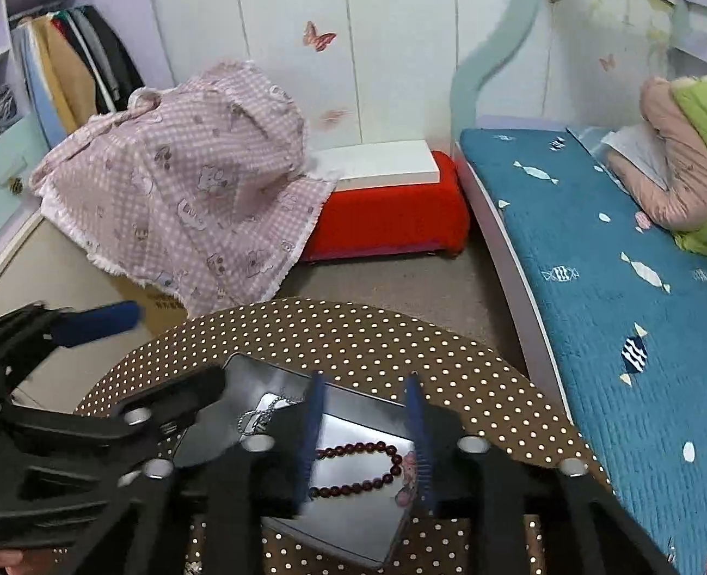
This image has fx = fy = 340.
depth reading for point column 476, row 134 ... 117.7 centimeters
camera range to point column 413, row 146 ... 125.5 centimeters
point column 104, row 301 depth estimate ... 89.9 centimeters
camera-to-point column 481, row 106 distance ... 115.0 centimeters
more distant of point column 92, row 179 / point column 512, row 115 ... Point column 512, row 115
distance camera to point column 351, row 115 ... 124.1 centimeters
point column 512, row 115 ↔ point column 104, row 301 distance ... 170.2 centimeters
